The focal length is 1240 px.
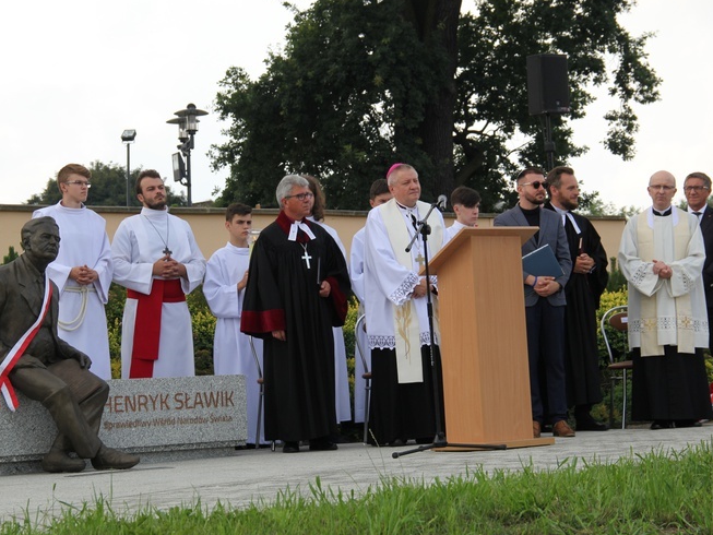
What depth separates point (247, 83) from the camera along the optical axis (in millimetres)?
29216

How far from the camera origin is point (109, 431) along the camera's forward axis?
907cm

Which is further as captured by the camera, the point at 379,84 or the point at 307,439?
the point at 379,84

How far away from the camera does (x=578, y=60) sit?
92.5 ft

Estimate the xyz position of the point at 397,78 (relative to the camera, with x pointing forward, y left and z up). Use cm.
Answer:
(2654, -89, 406)

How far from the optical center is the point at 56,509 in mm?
5667

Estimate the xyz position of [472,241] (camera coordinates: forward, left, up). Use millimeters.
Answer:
(8200, -765, 170)

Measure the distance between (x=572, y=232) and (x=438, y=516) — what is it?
22.3ft

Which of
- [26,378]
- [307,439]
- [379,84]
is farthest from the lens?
[379,84]

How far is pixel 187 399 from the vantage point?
9539 mm

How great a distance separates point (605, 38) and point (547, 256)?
64.9ft

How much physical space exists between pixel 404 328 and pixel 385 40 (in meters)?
17.2

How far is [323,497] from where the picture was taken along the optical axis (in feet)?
16.8

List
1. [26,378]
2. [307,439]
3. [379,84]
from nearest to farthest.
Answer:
[26,378] < [307,439] < [379,84]

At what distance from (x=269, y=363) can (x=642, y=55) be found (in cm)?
2162

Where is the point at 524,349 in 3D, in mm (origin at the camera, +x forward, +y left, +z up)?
(8383, -1136, -557)

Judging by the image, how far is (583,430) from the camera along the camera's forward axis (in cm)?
1116

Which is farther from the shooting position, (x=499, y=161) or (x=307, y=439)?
(x=499, y=161)

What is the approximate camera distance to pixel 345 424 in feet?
39.6

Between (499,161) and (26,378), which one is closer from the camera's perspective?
(26,378)

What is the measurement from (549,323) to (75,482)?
15.1 ft

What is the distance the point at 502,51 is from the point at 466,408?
2295cm

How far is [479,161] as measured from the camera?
101ft
